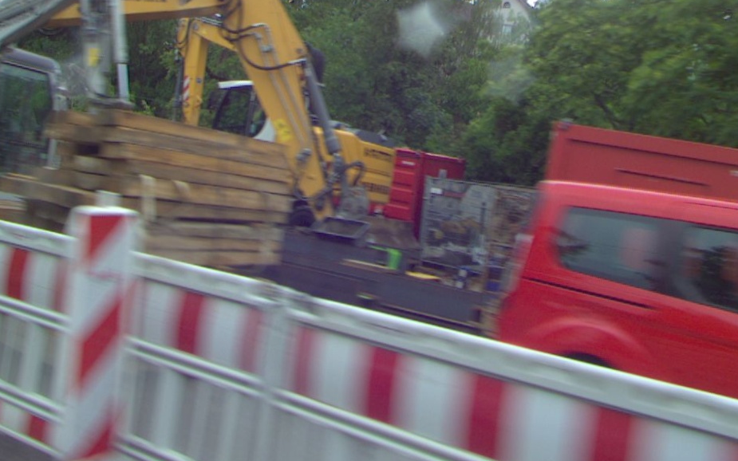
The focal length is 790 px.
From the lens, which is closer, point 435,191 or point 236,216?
point 236,216

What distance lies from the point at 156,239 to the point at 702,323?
3.50 meters

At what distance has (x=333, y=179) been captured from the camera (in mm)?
11513

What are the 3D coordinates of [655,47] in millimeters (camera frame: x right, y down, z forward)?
(6093, -3759, 16775)

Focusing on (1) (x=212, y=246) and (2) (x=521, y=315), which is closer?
(2) (x=521, y=315)

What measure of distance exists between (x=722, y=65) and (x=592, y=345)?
1023 centimetres

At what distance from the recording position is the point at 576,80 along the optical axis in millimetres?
19824

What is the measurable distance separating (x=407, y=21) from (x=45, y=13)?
16029 millimetres

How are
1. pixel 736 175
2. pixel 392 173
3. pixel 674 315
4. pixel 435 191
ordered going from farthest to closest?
1. pixel 435 191
2. pixel 392 173
3. pixel 736 175
4. pixel 674 315

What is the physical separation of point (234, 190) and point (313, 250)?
4.24 m

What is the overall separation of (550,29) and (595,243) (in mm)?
11411

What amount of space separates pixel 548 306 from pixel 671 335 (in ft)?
2.54

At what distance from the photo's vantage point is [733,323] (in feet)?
15.4

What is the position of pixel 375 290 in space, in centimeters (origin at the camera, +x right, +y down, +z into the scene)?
(5, 53, 732)

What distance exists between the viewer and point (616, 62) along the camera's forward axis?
15585mm

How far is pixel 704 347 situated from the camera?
15.7 feet

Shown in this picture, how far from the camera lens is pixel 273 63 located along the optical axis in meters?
11.6

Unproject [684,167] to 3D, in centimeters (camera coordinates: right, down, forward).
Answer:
(343, -67, 867)

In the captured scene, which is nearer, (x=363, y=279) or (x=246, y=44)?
(x=363, y=279)

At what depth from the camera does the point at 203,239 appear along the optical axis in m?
5.80

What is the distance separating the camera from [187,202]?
5596 mm

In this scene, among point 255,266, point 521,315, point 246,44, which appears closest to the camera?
point 521,315

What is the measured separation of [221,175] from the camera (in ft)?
19.6
